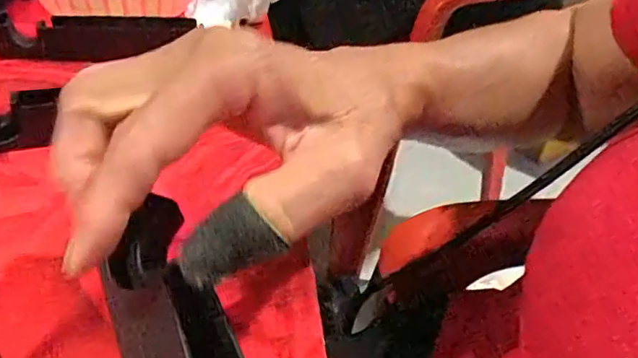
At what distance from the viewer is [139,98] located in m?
0.186

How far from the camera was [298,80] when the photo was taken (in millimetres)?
189

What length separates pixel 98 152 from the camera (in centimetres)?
18.5

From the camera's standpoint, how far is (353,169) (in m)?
0.183

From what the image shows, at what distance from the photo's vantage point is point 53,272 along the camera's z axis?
10.61 inches

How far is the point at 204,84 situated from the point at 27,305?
0.500 feet

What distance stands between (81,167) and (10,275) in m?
0.118

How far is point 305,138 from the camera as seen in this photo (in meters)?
0.190

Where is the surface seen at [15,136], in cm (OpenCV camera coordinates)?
(-18.9, -2.6, 33.4)

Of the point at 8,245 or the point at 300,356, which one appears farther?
the point at 8,245

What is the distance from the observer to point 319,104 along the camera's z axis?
0.629 feet

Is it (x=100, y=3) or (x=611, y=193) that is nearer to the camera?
(x=611, y=193)

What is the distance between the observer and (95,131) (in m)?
0.185

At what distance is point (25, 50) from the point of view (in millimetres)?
416

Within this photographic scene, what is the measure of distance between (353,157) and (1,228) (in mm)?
205

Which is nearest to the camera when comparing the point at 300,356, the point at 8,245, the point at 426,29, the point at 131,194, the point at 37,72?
the point at 131,194

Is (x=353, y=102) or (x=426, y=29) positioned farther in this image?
(x=426, y=29)

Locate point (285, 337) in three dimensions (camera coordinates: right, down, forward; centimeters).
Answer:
(-1.5, 7.1, 25.8)

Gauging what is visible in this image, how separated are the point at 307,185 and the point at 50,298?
6.16 inches

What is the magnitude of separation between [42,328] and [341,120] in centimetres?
16.6

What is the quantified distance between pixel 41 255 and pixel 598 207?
25.3 centimetres

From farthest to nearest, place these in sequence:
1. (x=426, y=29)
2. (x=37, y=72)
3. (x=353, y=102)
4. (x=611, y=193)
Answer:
(x=426, y=29)
(x=37, y=72)
(x=611, y=193)
(x=353, y=102)

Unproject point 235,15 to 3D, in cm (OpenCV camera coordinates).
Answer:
(-7.3, -14.3, 48.2)
